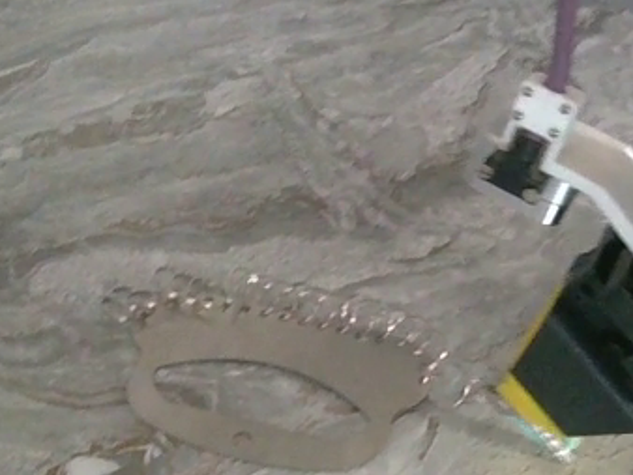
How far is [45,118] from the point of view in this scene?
1.650 feet

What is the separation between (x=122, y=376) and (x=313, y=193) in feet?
0.53

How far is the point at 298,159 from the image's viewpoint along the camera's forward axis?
476mm

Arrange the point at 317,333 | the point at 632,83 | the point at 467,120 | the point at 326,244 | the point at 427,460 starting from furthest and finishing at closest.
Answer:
the point at 632,83
the point at 467,120
the point at 326,244
the point at 317,333
the point at 427,460

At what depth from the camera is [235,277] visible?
1.317 feet

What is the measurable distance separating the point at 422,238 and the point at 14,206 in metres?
0.23

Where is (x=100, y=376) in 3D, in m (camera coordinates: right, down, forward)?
(-0.100, 0.066, 0.356)

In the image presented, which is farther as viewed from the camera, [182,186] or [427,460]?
[182,186]

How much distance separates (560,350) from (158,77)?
1.230 ft

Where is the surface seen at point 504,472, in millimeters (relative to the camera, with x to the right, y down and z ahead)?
(84, 105, 316)

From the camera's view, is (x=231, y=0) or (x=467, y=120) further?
(x=231, y=0)

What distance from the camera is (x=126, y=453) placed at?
0.33m

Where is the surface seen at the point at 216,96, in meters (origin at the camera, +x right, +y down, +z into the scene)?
(-0.068, -0.097, 0.526)

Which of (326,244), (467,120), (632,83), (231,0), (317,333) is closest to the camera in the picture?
(317,333)

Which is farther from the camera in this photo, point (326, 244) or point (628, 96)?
point (628, 96)

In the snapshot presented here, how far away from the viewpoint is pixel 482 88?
540 millimetres

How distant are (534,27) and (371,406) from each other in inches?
16.02

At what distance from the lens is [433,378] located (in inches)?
13.90

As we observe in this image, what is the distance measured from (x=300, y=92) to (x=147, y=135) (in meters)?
0.11

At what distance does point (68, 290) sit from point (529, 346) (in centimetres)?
24.0

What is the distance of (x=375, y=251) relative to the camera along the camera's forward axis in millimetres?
416

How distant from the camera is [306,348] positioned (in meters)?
0.37

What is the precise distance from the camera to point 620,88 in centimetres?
54.7
